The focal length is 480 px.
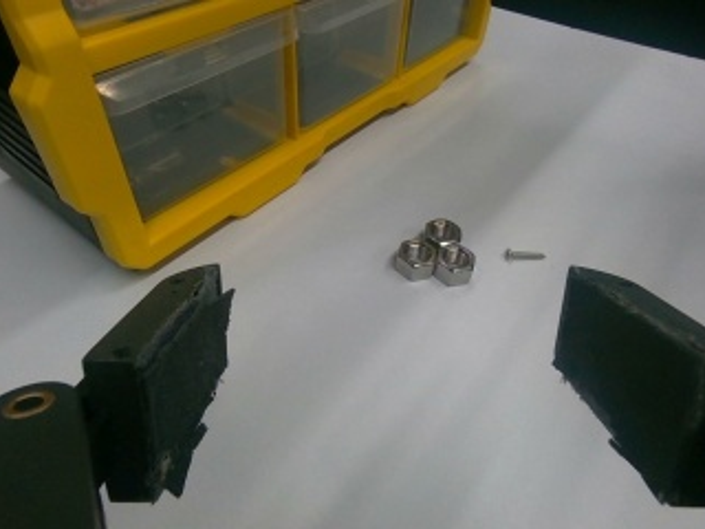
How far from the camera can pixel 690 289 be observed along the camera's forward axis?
0.274 meters

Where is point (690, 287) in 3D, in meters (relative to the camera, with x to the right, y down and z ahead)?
(0.195, 0.013, 0.275)

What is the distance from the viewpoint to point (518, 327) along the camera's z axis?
24.8 cm

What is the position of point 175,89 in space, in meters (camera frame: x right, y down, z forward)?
(-0.079, -0.078, 0.212)

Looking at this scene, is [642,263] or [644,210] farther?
[644,210]

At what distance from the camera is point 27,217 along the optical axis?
0.932 feet

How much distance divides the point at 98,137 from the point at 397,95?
0.801ft

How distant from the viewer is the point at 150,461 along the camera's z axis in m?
0.071

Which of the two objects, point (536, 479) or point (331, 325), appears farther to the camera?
point (331, 325)

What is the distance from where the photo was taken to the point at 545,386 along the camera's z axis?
22.5 centimetres

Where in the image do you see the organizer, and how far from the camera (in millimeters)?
[135,210], 227 millimeters

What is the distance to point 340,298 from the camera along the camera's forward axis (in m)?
0.256

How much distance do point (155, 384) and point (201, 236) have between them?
0.727 feet

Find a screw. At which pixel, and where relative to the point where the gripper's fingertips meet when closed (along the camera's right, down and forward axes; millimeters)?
(527, 256), offset (95, -12, 170)

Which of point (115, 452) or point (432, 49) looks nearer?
point (115, 452)

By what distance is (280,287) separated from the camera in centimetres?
25.8

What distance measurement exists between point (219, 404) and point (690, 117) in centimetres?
44.7

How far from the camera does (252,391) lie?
216 millimetres

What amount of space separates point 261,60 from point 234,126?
1.52 inches
